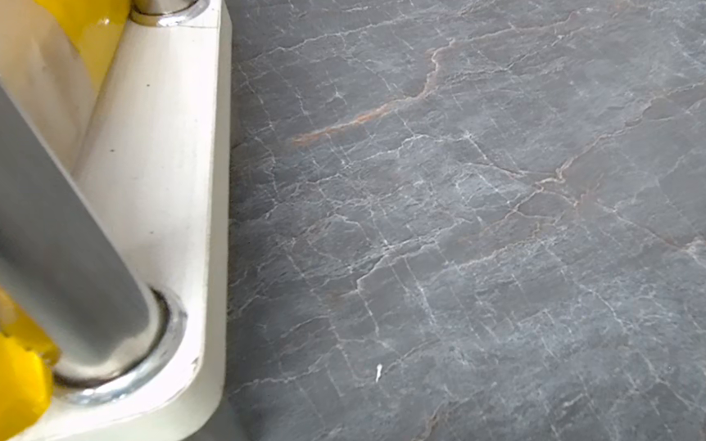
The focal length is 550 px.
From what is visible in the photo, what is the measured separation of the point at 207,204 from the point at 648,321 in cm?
15.9

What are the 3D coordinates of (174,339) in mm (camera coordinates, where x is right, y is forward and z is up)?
(-39, 142, -26)

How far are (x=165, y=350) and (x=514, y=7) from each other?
306 mm

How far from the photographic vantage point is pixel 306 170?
0.28 metres

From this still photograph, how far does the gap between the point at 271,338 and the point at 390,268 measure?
5.1 cm

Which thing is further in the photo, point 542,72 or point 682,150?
point 542,72

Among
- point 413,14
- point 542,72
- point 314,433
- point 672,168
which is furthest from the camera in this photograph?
point 413,14

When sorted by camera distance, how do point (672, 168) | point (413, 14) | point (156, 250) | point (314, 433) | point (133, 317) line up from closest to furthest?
1. point (133, 317)
2. point (156, 250)
3. point (314, 433)
4. point (672, 168)
5. point (413, 14)

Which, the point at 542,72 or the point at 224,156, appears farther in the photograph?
the point at 542,72

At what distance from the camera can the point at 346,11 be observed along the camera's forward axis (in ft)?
1.22

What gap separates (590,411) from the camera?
0.579 feet

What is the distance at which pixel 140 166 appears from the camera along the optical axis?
19.2 centimetres

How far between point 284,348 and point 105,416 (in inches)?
3.32

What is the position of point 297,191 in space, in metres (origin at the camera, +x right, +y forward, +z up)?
(-0.023, 0.270, 0.013)

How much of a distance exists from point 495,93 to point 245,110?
136mm

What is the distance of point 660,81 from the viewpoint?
28.3 centimetres

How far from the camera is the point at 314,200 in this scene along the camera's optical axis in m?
0.26

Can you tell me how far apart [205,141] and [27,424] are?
9.3 centimetres

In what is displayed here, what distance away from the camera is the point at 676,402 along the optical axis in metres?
0.17

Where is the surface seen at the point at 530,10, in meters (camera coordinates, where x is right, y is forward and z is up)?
(0.118, 0.349, 0.132)

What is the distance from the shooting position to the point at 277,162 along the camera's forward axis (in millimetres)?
285

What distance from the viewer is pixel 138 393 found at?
0.453 feet

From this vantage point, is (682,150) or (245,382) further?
(682,150)
